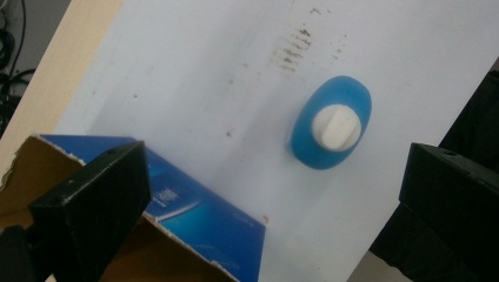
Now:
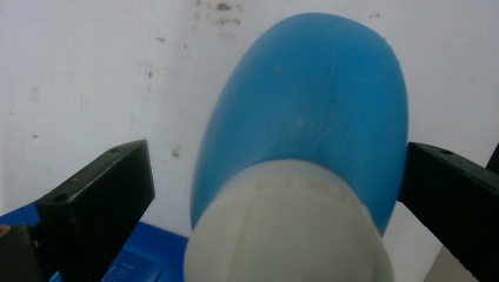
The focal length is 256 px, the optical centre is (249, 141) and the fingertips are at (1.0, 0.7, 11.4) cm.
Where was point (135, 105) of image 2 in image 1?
[214, 96]
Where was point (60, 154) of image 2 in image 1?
[148, 112]
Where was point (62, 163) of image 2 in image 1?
[145, 119]
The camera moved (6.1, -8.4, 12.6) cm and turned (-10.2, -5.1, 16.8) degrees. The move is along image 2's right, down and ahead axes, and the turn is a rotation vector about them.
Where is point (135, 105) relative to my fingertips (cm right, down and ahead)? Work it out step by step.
In image 1: (214, 96)
Lens distortion: small
Without the rotation = (214, 96) rotated by (10.2, 5.1, -16.8) degrees = (217, 58)
Parallax in x = 217 - 135 = 82 px
Pixels from centre = 217 - 249 = -32 px
Depth = (focal length × move right - pixels from centre × move ahead) / parallax = (256 × 6.1 - (-32) × 12.6) / 82 = (1561.6 - (-403.2)) / 82 = 1964.8 / 82 = 24.0 cm
Right of the camera = (x - centre x) × depth / focal length = (135 - 249) × 24.0 / 256 = -10.7 cm
Down from the camera = (y - centre y) × depth / focal length = (105 - 141) × 24.0 / 256 = -3.4 cm
Offset = (right, down, depth) - fingertips = (-10.7, -3.4, 24.0) - (1.0, 0.7, 11.4) = (-11.7, -4.1, 12.6) cm
Between the fingers? no
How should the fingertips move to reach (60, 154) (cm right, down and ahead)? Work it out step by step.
In image 1: (148, 112)
Lens distortion: small
Without the rotation = (148, 112) rotated by (10.2, 5.1, -16.8) degrees = (160, 94)
Parallax in x = 160 - 60 = 100 px
Pixels from centre = 160 - 249 = -89 px
Depth = (focal length × move right - pixels from centre × move ahead) / parallax = (256 × 6.1 - (-89) × 12.6) / 100 = (1561.6 - (-1121.4)) / 100 = 2683 / 100 = 26.8 cm
Right of the camera ≈ -20.0 cm
Down from the camera ≈ 1.4 cm
Offset = (right, down, depth) - fingertips = (-20.0, 1.4, 26.8) - (1.0, 0.7, 11.4) = (-21.0, 0.7, 15.4) cm
Between the fingers? no
